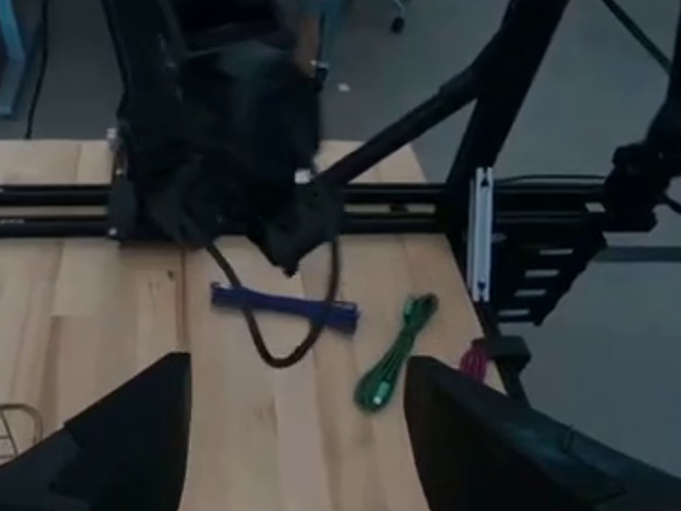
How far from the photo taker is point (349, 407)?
0.609 metres

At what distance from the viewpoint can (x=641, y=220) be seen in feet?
2.854

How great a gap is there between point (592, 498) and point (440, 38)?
10.731ft

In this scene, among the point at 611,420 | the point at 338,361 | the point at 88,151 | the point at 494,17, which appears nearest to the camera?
the point at 338,361

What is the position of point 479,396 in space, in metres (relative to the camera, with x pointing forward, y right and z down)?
(0.090, 0.020, 0.020)

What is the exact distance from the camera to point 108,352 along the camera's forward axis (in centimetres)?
59.8

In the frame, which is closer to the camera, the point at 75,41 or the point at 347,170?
the point at 347,170

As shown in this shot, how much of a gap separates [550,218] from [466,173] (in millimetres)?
163

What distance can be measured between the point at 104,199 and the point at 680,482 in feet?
2.470

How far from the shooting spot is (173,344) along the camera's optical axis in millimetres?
620

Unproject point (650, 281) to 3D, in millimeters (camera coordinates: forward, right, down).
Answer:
(2194, 1036, 92)

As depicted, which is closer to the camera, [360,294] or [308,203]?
[308,203]

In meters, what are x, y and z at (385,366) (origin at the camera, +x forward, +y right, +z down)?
(0.638, 0.044, 0.117)

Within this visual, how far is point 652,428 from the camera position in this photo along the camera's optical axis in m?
1.769

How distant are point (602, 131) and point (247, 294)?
2.511 metres

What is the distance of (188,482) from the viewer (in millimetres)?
524

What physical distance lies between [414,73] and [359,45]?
318 millimetres

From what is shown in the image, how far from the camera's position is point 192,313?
0.652 m

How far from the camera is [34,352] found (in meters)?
0.582

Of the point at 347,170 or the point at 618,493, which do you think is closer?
the point at 618,493

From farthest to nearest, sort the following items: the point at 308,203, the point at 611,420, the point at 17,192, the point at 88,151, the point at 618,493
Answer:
1. the point at 611,420
2. the point at 88,151
3. the point at 17,192
4. the point at 308,203
5. the point at 618,493

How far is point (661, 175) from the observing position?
816 mm

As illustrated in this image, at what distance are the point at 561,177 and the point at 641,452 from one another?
1129 mm
